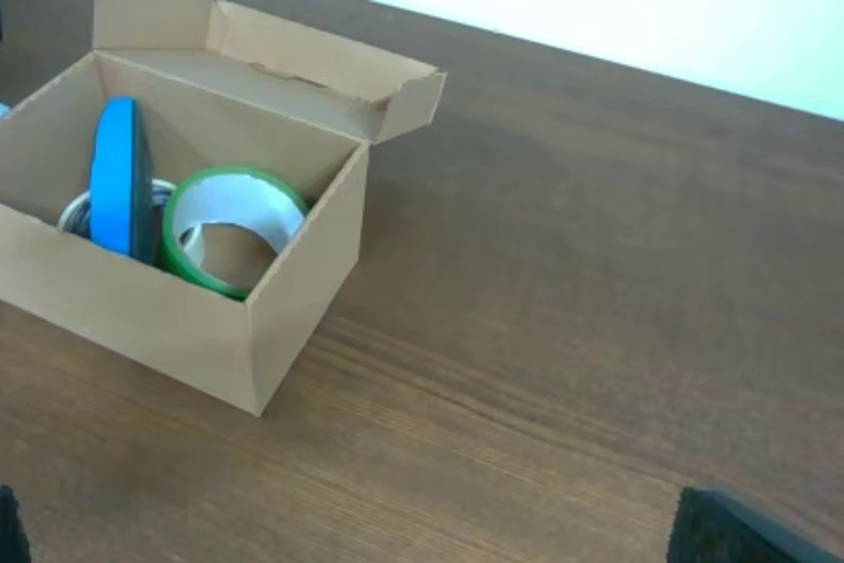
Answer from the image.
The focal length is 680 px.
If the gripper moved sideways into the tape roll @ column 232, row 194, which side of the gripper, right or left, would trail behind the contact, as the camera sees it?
Right
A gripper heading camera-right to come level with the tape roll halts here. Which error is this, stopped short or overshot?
Overshot
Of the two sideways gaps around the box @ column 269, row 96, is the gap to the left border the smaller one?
Yes
